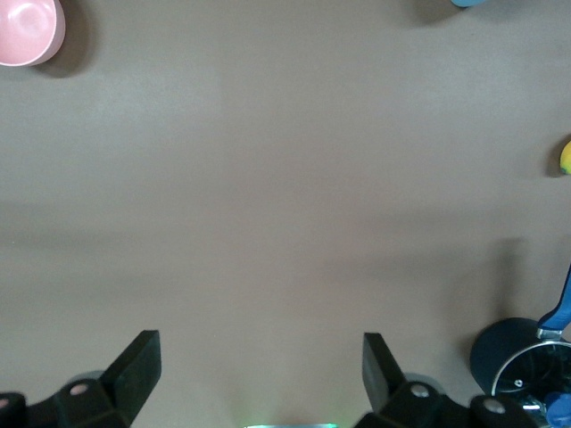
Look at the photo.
<question>Distance, pixel [200, 223] to the lidded pan @ [526, 366]?
A) 120.2cm
B) 243.1cm
C) 491.6cm
D) 59.5cm</question>
<answer>D</answer>
<question>What depth would a depth sensor at the camera report for pixel [228, 304]?
A) 60.1cm
B) 193.3cm
C) 130.9cm
D) 88.7cm</question>
<answer>A</answer>
<question>If you stretched a string from pixel [174, 266] straight to pixel [228, 304], how long would it be?
A) 7.0cm
B) 11.4cm</question>
<answer>B</answer>
<question>What depth does the camera see pixel [200, 223] at?
A) 27.5cm
B) 56.8cm
C) 13.3cm
D) 117.2cm</question>
<answer>B</answer>
<question>Tell me how far it is between pixel [512, 25] and pixel [49, 179].
A) 114.9cm
B) 74.9cm
C) 176.2cm</question>
<answer>B</answer>
<question>What's the range from the camera to the lidded pan @ [526, 366]?
A) 57.3cm
B) 108.2cm</question>
<answer>A</answer>
<question>What's the depth of pixel [174, 266] in this frame?
A) 58.5cm
B) 106.9cm</question>
<answer>A</answer>
